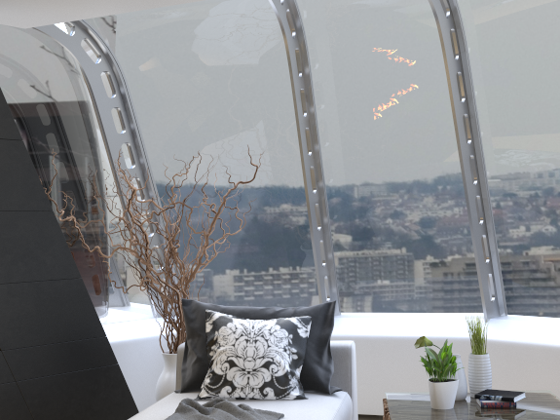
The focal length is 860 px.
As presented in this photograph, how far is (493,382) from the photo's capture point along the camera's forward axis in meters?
5.95

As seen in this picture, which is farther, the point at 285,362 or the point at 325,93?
the point at 325,93

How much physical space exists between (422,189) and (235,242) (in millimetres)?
1620

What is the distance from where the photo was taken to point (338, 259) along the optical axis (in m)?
6.86

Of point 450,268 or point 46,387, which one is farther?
point 450,268

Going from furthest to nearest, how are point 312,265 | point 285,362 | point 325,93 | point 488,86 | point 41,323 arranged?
point 312,265 → point 325,93 → point 488,86 → point 41,323 → point 285,362

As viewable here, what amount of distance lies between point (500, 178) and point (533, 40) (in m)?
1.02

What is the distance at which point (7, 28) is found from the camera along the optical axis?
629 cm

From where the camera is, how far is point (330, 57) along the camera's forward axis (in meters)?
6.42

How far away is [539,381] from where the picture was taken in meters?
5.65

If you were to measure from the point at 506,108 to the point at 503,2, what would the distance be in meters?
0.72

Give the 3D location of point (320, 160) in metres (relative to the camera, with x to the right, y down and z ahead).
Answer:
(0.31, -0.38, 6.66)

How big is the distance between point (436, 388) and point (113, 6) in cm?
309

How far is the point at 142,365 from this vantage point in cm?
669

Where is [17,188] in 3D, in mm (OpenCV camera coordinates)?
(-1606, -131, 5222)

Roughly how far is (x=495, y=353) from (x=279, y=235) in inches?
77.2

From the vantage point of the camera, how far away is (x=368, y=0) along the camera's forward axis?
240 inches

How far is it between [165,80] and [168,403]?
9.70ft

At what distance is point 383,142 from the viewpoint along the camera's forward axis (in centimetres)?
647

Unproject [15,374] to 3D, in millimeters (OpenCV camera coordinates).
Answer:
(-1599, 994, 5146)

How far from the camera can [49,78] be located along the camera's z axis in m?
6.55

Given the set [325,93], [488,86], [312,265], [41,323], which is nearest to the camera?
[41,323]

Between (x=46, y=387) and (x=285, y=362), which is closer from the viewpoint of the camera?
(x=285, y=362)
